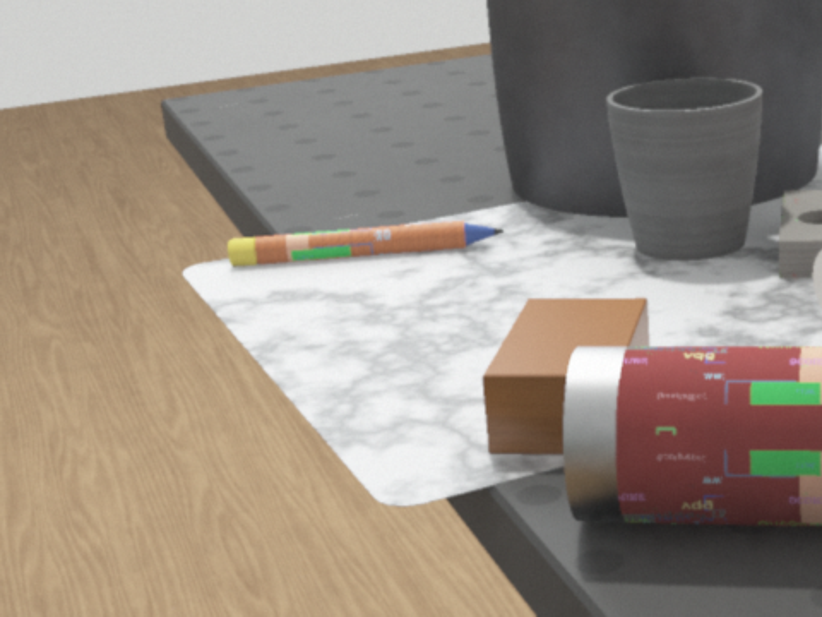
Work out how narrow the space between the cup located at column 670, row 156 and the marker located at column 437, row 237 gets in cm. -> roughly 6.1cm
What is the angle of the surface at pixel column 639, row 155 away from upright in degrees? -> roughly 7 degrees
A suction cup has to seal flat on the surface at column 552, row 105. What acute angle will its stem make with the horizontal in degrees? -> roughly 2 degrees
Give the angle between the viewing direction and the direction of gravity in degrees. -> roughly 71 degrees
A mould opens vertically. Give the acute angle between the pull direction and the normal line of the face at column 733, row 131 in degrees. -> roughly 85 degrees
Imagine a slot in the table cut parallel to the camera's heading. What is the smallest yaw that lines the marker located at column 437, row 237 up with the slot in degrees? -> roughly 86 degrees
